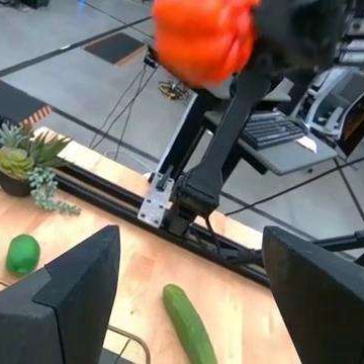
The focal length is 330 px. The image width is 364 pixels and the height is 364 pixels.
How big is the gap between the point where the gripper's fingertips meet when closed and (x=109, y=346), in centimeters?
42.4

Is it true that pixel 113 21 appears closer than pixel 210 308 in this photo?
No

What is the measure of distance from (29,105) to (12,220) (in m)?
2.05

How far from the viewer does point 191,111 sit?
4.036 feet

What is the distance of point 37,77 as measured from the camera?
8.797 feet

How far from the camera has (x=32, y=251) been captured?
1.532 feet

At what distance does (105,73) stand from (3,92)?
1269 millimetres

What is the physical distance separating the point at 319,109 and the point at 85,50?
2.56 metres

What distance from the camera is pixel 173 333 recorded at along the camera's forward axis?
1.712 ft

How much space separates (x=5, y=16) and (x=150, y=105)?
1826 millimetres

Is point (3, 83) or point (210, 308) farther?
point (3, 83)

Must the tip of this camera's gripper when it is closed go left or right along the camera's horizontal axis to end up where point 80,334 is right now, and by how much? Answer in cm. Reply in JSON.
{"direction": "left", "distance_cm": 2.5}

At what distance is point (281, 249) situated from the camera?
9.2 cm

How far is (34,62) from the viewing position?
286.8 cm

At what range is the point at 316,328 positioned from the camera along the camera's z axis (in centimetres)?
7.7

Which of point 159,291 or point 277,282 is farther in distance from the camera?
point 159,291

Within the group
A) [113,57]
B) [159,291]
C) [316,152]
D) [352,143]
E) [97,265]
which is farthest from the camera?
[352,143]

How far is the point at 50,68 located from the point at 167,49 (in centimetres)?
307.8

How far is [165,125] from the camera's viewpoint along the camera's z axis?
305.8 centimetres

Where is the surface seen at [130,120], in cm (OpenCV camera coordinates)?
(-44.8, -53.0, 282.6)

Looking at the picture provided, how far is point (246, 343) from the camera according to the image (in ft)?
1.88

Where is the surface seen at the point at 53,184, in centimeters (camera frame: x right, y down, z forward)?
(-23.6, 0.5, 58.2)

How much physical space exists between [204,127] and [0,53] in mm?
2386

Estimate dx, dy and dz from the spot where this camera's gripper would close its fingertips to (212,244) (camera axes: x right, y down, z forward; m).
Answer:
(0.062, 0.113, 0.595)

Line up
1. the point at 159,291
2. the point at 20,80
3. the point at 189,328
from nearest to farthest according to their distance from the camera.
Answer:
the point at 189,328 → the point at 159,291 → the point at 20,80

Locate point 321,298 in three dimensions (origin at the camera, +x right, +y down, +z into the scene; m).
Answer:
(0.031, 0.026, 0.074)

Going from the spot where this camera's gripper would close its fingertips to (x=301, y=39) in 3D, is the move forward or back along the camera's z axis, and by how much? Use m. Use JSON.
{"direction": "forward", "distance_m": 0.141}
